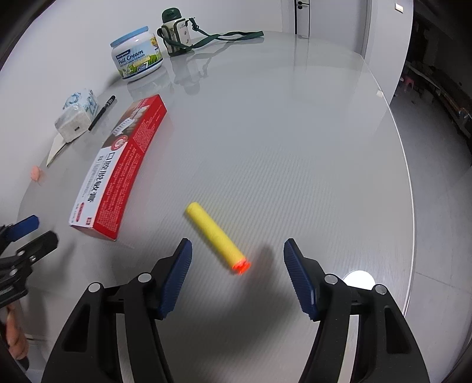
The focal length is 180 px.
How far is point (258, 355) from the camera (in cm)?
9.7
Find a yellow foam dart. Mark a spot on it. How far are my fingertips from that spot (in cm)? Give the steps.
Where the fingertips would meet: at (238, 251), depth ≈ 12.9 cm
Yellow foam dart: at (217, 234), depth ≈ 13.4 cm
Ahead = object depth − fingertip depth = 13.4 − 12.9 = 0.5 cm
Right of the fingertips ≈ -1.6 cm
Down from the fingertips ≈ -1.2 cm
Total distance = √(ahead² + right² + down²) = √(0.5² + (-1.6)² + (-1.2)²) = 2.1 cm
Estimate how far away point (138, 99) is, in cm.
30.2
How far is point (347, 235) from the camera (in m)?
0.131
